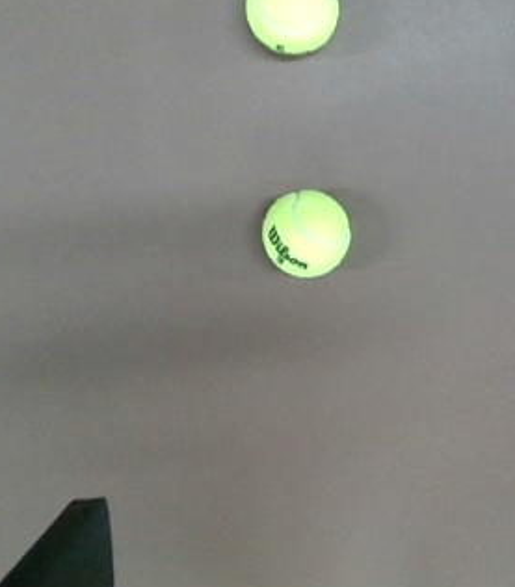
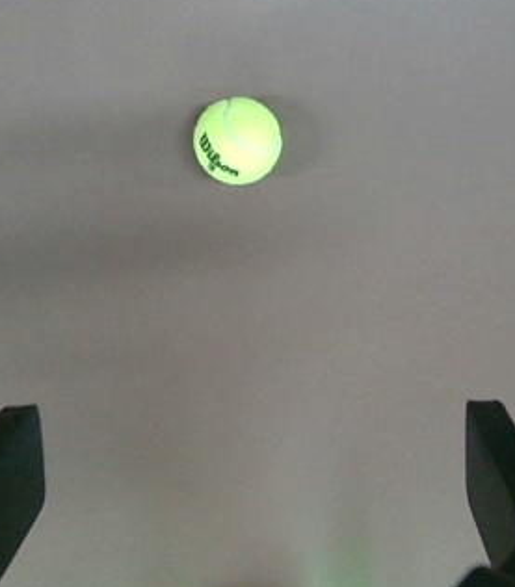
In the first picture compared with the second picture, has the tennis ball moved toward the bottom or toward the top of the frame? toward the bottom
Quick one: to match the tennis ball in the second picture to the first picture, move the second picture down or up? down
